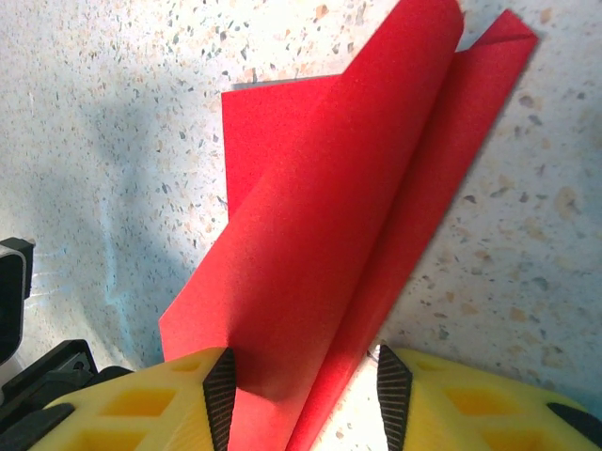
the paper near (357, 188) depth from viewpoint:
3.0 in
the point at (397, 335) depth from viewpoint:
3.6 in
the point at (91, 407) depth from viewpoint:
2.5 in
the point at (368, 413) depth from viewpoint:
4.0 in
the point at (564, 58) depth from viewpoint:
2.5 in
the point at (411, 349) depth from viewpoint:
3.4 in
